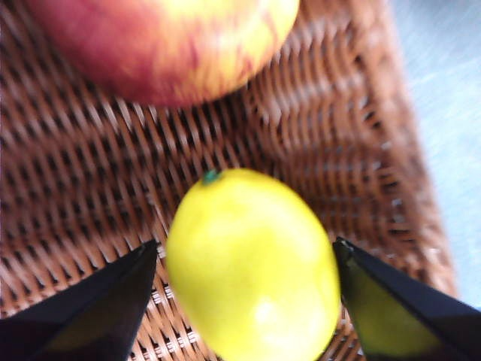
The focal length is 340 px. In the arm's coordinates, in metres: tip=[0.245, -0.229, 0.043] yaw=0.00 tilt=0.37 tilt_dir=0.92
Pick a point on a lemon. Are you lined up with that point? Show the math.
Lemon: pixel (252, 266)
Going straight down, the gripper lands at: (245, 250)
Error right in the picture ~ -0.005 m, ignoring height (the point only appears right of the landing spot because of the viewpoint)
Error up in the picture ~ 0.003 m
Picture right, in the arm's axes = (cos(yaw), sin(yaw)) = (cos(0.00), sin(0.00)) = (1.000, 0.000)
Picture up, in the arm's axes = (-sin(yaw), cos(yaw)) = (0.000, 1.000)
Move = error right * picture right + error up * picture up = -0.005 * (1.000, 0.000) + 0.003 * (0.000, 1.000) = (-0.005, 0.003) m
Target = tip + move = (0.245, -0.229) + (-0.005, 0.003) = (0.240, -0.226) m
Length of the move = sqrt((-0.005)**2 + 0.003**2) = 0.006 m
Lined up (within 0.02 m)? 0.006 < 0.02, so yes
